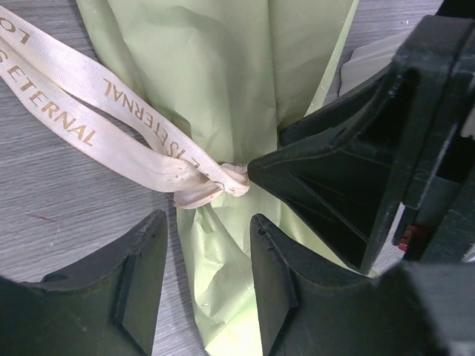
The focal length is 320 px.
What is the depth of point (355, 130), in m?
0.11
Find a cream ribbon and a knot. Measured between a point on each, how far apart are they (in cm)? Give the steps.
Cream ribbon: pixel (44, 70), depth: about 18.4 cm
Knot: pixel (191, 198), depth: about 19.2 cm
Difference across the image: about 11.2 cm
Depth difference = 19.2 - 18.4 = 0.8 cm
Total distance = sqrt(difference across the image^2 + depth difference^2) = sqrt(11.2^2 + 0.8^2) = 11.2 cm
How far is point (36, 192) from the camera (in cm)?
19.2
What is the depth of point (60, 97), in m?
0.19
